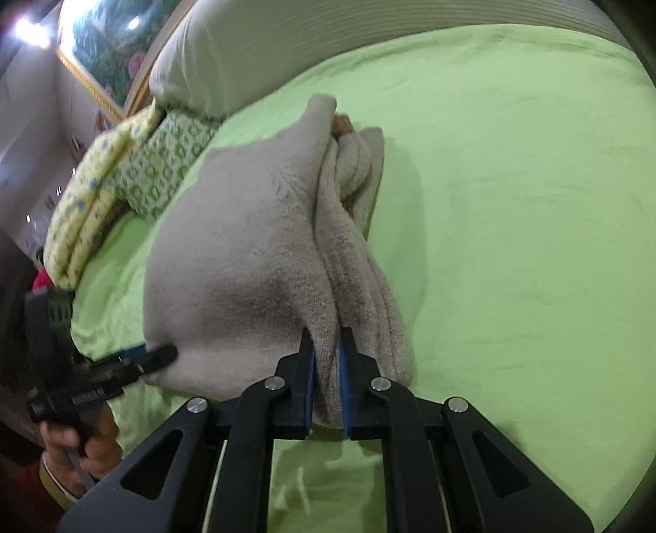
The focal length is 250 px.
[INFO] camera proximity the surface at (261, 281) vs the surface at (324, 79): The surface at (261, 281)
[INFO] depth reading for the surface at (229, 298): 137mm
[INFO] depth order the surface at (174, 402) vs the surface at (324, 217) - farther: The surface at (174, 402)
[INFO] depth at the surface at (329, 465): 100mm
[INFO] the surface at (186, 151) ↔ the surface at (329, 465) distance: 744mm
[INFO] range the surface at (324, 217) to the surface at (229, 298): 70mm
